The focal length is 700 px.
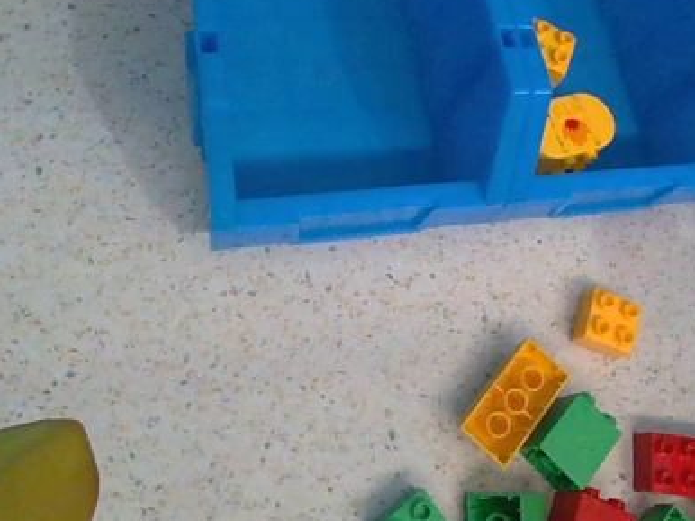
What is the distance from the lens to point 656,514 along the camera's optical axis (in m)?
0.376

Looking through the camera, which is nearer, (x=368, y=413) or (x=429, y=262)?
(x=368, y=413)

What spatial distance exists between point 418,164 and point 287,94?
9.0 centimetres

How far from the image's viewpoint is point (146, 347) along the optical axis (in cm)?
37.2

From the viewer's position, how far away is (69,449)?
0.095 meters

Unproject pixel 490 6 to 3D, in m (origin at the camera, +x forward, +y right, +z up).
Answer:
(0.336, 0.071, 0.127)

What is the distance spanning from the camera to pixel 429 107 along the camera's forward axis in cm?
43.1

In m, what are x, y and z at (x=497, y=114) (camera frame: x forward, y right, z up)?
(0.337, 0.074, 0.072)

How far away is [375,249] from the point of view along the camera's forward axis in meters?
0.406

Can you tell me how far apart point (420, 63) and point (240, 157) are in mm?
129

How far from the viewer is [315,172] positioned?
415 mm

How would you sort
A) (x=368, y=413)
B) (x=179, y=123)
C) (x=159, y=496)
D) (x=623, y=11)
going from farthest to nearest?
(x=623, y=11) → (x=179, y=123) → (x=368, y=413) → (x=159, y=496)

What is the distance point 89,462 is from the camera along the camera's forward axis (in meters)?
0.099

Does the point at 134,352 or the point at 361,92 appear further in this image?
the point at 361,92

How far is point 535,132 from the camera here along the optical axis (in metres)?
0.340

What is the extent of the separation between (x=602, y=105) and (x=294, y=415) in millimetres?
262

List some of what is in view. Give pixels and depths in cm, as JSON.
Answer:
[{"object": "blue tray", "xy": [324, 210], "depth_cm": 35.2}]

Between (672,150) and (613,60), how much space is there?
0.088 meters
